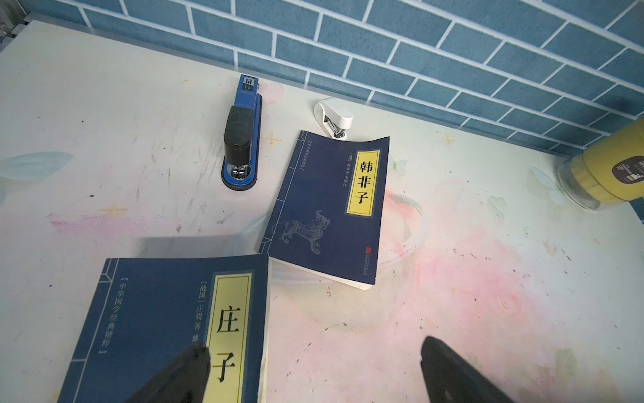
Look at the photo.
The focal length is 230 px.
Distance to point column 531, row 278 exceeds distance to point column 411, row 269 by how much? Give it in centimetres.
Answer: My estimate is 4.5cm.
checking depth order, point column 165, row 321 or point column 341, row 324 nearer the camera?
Answer: Point column 165, row 321, it seems.
Pick the nearer of point column 101, row 238 and point column 453, row 29.
Answer: Point column 101, row 238 is the nearer one.
How far is point column 119, row 381 from where the picture was taken? Give it in centimetres.
Answer: The camera is 14.3cm from point column 119, row 381.
what's the real distance point column 411, row 269 to point column 453, row 29
Give it in centimetres.
Answer: ~33.4cm
